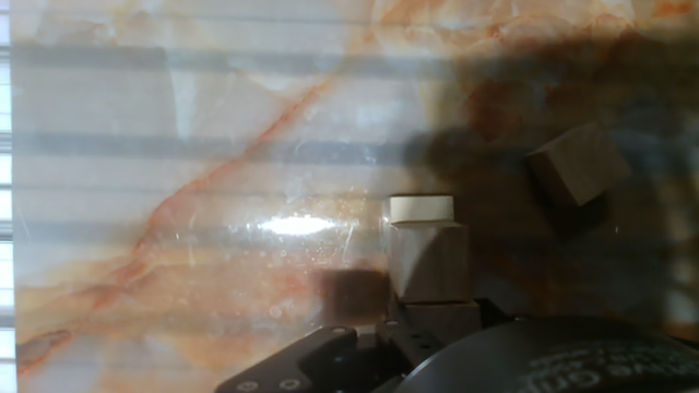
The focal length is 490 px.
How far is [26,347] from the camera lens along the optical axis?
0.254 meters

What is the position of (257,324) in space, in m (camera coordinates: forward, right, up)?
(0.255, -0.051, -0.065)

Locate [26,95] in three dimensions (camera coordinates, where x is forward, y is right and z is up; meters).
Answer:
(0.253, -0.169, 0.053)

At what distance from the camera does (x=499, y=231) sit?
256 mm

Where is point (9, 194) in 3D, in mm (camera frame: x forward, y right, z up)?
(254, -178, 2)

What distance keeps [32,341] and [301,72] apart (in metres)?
0.196

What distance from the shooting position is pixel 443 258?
7.18 inches

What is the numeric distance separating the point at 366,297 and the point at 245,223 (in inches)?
2.89

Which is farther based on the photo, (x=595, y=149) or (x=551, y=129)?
(x=551, y=129)

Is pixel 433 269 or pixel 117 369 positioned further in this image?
pixel 117 369

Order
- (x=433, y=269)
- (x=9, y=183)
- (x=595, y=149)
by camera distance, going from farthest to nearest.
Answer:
(x=9, y=183) > (x=595, y=149) > (x=433, y=269)

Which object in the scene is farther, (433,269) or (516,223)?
(516,223)

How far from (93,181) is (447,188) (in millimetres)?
182

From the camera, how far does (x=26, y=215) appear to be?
0.832ft

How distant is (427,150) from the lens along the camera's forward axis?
256 millimetres

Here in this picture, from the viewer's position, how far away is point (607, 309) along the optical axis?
0.257 m

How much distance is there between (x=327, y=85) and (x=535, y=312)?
0.160m

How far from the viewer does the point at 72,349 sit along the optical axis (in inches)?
10.01

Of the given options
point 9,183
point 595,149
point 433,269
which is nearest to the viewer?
point 433,269

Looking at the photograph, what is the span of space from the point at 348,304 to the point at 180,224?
96 millimetres

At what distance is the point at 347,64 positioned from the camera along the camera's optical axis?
25.5 centimetres

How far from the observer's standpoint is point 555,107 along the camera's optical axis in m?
0.256

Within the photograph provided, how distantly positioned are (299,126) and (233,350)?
0.397 ft
